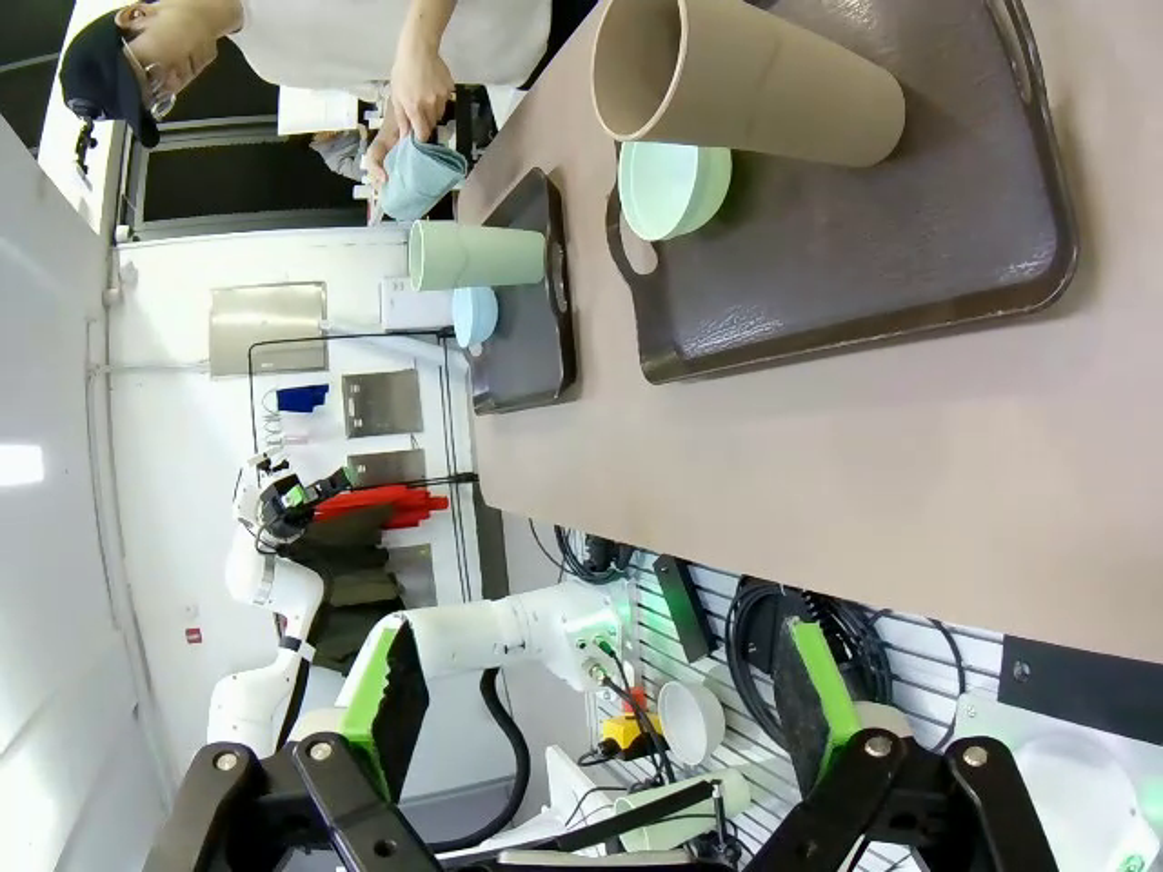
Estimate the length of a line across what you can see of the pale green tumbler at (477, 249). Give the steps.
Physical size ~ 7.2 cm
Opposite edges: (477, 226), (477, 286)
Size in the image = 286 - 226 = 60 px
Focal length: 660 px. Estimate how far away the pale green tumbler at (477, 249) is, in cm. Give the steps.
Depth = focal length * physical size / size in the image = 660 * 7.2 / 60 = 79.2 cm
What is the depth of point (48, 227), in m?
2.38
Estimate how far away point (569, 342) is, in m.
0.75
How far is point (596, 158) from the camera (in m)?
0.65
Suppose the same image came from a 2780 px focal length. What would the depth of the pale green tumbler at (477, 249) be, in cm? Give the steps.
Depth = focal length * physical size / size in the image = 2780 * 7.2 / 60 = 333.6 cm
